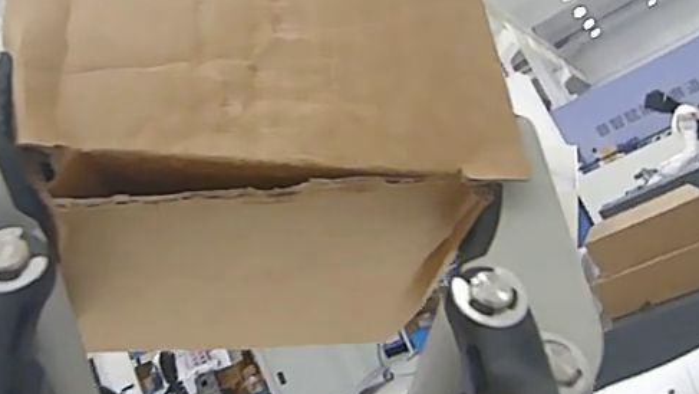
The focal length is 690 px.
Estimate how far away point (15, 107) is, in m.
0.102
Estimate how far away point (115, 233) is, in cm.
11.2
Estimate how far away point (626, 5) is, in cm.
861.0
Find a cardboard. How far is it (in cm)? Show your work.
Position in the image: (267, 121)
Edges: (15, 86), (503, 79)
Apparent size = √((503 - 15)² + (86 - 79)²) = 488 px
Real size ≈ 7.7 cm
Depth = focal length · real size / apparent size = 690 · 7.7 / 488 = 10.9 cm
